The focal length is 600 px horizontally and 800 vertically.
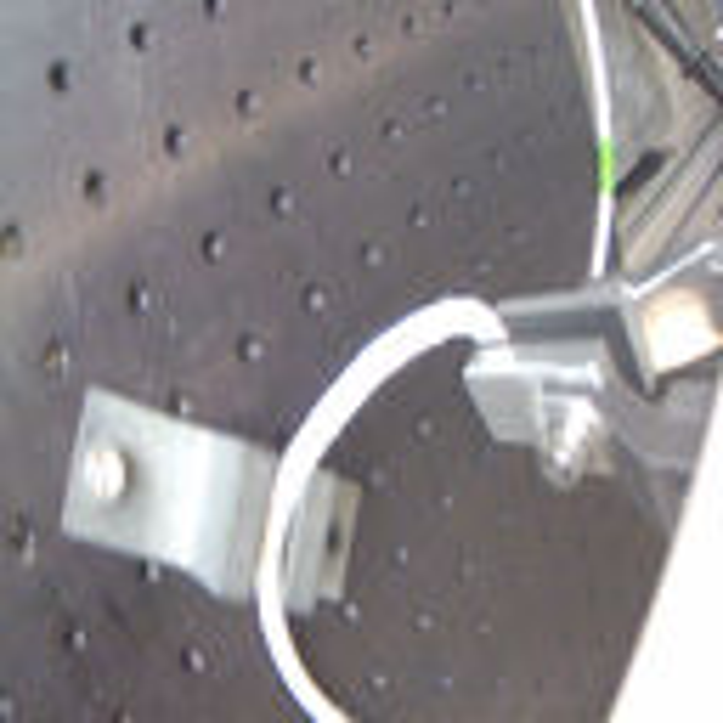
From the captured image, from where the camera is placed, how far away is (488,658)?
0.225m

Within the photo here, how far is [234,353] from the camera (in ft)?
0.525

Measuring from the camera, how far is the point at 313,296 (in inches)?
6.87

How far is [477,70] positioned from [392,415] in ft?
0.355

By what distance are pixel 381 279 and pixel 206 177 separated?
0.063m

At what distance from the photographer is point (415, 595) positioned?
0.659 feet

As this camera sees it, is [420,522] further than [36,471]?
Yes

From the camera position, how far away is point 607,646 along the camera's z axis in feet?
0.927

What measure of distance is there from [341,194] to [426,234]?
0.119ft

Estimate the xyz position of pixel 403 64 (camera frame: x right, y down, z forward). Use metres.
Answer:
(0.013, -0.079, 0.196)

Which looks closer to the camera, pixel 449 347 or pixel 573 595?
pixel 449 347

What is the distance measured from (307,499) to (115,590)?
0.175 ft

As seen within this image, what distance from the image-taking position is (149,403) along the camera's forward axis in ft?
0.475

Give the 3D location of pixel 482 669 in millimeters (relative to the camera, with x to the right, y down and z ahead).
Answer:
(46, 91, 223)

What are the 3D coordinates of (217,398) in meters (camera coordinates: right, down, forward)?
(-0.040, 0.007, 0.157)

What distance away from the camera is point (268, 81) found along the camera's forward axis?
0.539 ft

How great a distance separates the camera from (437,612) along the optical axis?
0.680ft

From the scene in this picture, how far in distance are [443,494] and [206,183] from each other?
11.5 centimetres

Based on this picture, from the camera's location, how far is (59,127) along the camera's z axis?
0.128 m

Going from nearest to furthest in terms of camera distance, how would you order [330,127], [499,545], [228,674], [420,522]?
[228,674], [330,127], [420,522], [499,545]

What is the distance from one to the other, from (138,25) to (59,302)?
5.9 centimetres

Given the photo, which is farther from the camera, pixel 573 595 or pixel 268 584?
pixel 573 595

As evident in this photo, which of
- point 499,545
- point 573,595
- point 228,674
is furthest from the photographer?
point 573,595
